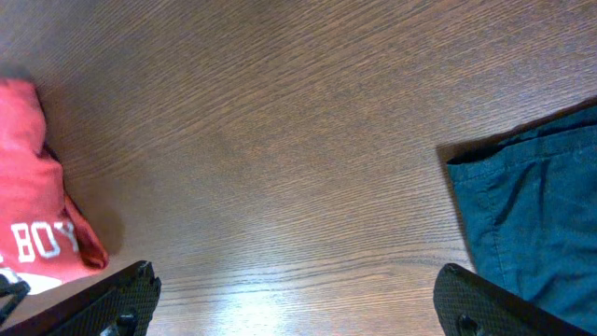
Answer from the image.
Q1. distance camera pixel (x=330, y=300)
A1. 11.3 inches

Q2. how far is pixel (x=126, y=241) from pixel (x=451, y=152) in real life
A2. 13.9 inches

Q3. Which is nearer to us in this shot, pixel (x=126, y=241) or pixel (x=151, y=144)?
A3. Pixel (x=151, y=144)

